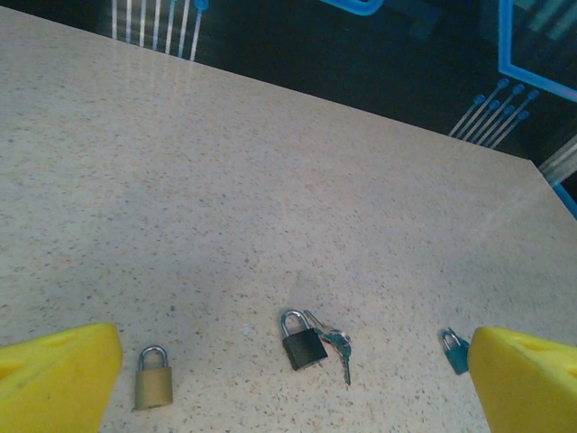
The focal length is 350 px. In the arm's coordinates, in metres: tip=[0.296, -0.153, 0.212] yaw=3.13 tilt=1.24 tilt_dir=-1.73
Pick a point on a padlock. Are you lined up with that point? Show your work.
Padlock: at (153, 381)
Spot straight below the gripper: below the image
Offset right in the image ≈ -0.028 m
Offset up in the image ≈ 0.041 m
Image right, in the arm's axes = (cos(yaw), sin(yaw)) = (cos(3.13), sin(3.13)) = (-1.000, 0.012)
Image up, in the arm's axes = (-sin(yaw), cos(yaw)) = (-0.012, -1.000)
Move = offset right × image right + offset up × image up = -0.028 × (-1.000, 0.012) + 0.041 × (-0.012, -1.000) = (0.028, -0.041) m
Target = tip + move = (0.296, -0.153) + (0.028, -0.041) = (0.324, -0.194) m
Length of the move = √(0.028² + (-0.041)²) = 0.050 m
Lined up (within 0.02 m)? 0.050 ≥ 0.02, so no
